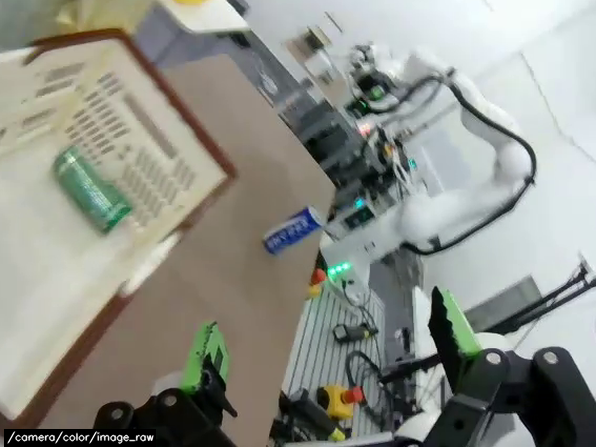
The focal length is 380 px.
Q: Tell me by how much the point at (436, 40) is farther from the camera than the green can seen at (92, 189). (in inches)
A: About 128.1 inches.
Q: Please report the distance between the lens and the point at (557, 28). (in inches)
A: About 125.1 inches.
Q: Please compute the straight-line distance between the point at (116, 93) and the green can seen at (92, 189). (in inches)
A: About 5.1 inches.
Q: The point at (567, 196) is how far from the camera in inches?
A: About 125.5 inches.
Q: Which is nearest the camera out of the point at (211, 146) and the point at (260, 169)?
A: The point at (211, 146).
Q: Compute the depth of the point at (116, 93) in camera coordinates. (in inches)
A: About 17.2 inches.
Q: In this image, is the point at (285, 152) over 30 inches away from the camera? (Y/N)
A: Y.
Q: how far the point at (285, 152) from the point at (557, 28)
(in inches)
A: About 162.3 inches.
